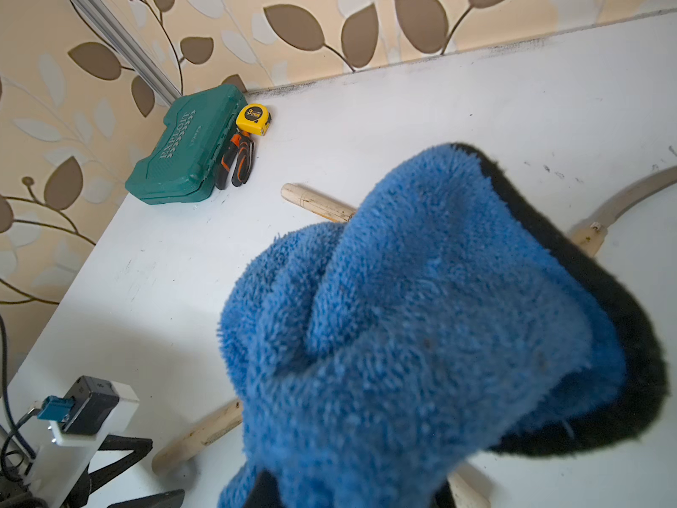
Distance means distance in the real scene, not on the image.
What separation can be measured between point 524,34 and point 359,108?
256 mm

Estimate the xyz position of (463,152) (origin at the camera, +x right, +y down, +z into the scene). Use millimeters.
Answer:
(43, -33, 102)

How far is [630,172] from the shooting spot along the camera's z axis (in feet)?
0.985

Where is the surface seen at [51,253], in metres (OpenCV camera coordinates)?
(-0.613, -0.002, 0.568)

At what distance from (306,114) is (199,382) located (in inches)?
17.62

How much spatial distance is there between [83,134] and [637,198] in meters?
0.918

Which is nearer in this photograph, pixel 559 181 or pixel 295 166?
pixel 559 181

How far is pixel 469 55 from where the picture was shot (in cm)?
44.9

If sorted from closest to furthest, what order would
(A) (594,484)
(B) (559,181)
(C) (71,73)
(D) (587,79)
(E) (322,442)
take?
1. (E) (322,442)
2. (A) (594,484)
3. (B) (559,181)
4. (D) (587,79)
5. (C) (71,73)

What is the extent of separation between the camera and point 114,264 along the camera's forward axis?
0.526 meters

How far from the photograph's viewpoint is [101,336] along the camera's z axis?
45.3 cm

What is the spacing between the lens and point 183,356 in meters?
0.378

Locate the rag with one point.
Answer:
[414, 329]

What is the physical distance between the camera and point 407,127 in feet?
1.409

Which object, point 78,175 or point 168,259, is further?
point 78,175

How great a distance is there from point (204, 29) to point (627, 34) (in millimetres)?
678

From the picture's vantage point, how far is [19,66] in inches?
19.36

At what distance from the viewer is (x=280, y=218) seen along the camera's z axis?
43.2cm
